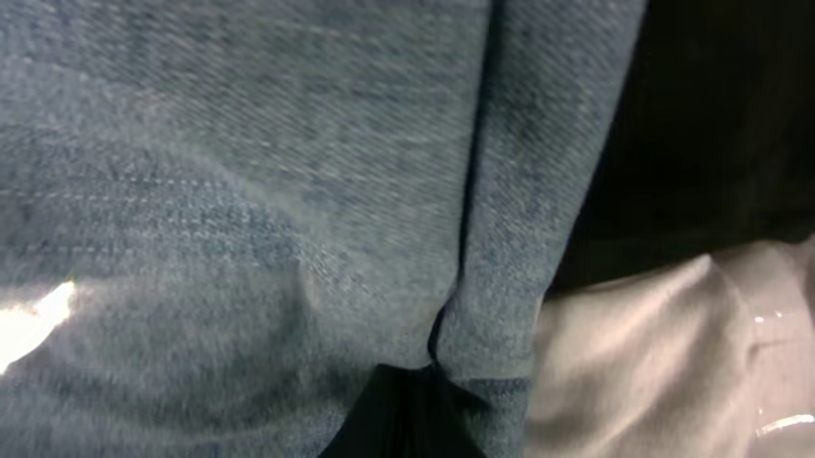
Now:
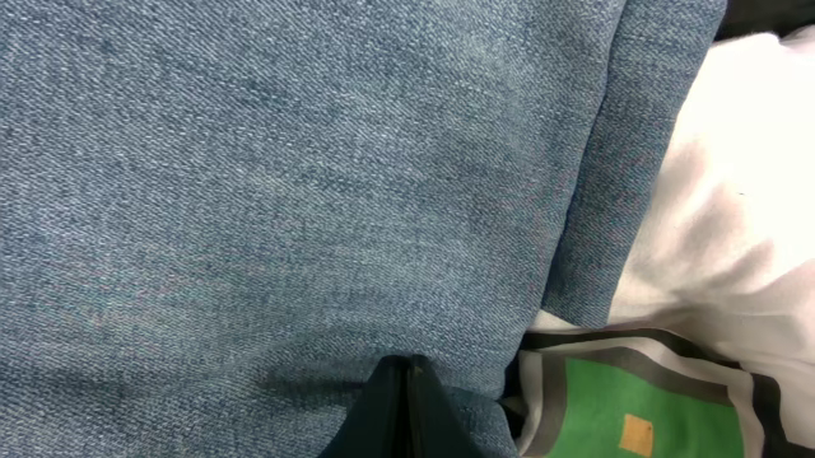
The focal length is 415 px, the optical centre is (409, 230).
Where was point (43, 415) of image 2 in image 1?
out of view
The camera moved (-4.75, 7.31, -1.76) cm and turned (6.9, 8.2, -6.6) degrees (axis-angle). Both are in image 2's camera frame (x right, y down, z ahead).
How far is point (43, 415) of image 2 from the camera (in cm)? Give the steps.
Same point in image 1: out of view, so can't triangulate
Depth by eye: about 7.0 cm
